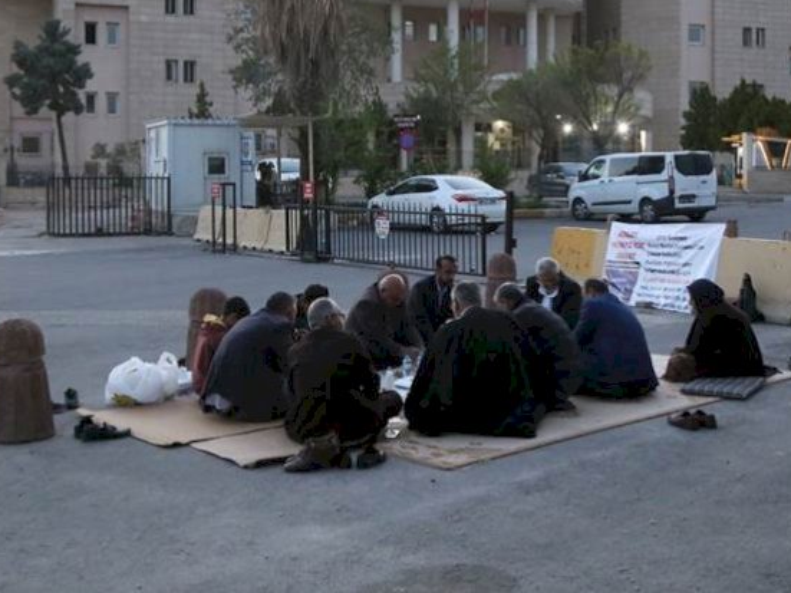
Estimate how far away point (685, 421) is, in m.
8.52
